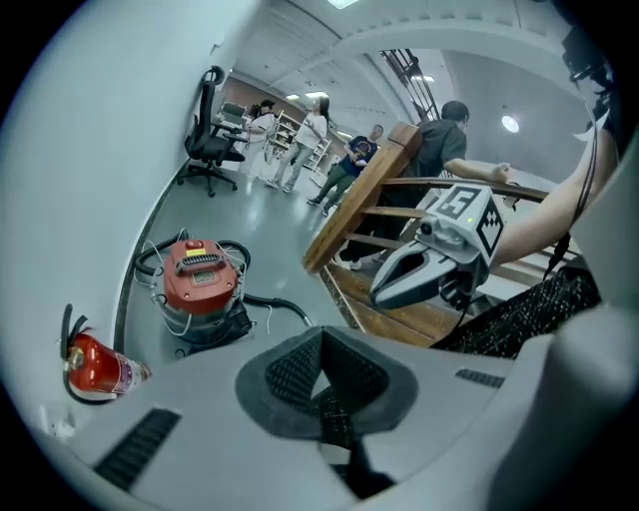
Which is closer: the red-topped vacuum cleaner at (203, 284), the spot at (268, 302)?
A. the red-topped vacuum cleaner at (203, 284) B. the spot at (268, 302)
A. the red-topped vacuum cleaner at (203, 284)
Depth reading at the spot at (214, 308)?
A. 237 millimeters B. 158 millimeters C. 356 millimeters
C. 356 millimeters
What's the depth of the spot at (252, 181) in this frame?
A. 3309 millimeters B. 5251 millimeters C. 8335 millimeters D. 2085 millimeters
D. 2085 millimeters
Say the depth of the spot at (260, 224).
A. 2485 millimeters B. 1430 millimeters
B. 1430 millimeters
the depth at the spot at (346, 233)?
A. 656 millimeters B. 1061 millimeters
B. 1061 millimeters
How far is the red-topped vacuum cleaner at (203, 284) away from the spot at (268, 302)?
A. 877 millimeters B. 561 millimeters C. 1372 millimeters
B. 561 millimeters
